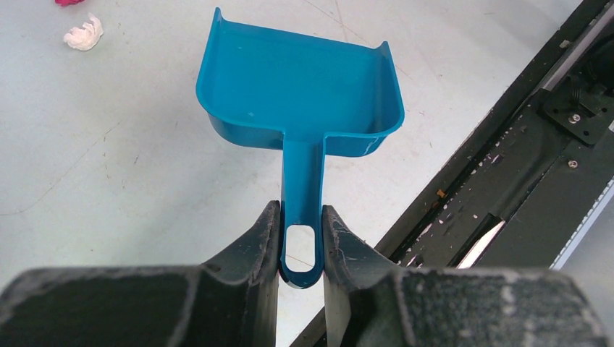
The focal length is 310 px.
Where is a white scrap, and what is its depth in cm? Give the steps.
Location: (82, 39)
Edge pixels: (71, 47), (100, 22)
Size in the image = √((100 - 71)² + (47 - 22)²) = 38 px
Actual size ≈ 4.6 cm
Distance = focal length · actual size / size in the image = 310 · 4.6 / 38 = 37.5 cm
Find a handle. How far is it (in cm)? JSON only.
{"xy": [303, 153], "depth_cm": 15.1}
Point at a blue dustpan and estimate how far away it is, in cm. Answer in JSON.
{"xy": [299, 93], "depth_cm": 19.8}
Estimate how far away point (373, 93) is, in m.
0.209
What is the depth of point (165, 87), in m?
0.373
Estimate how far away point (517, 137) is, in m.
0.359
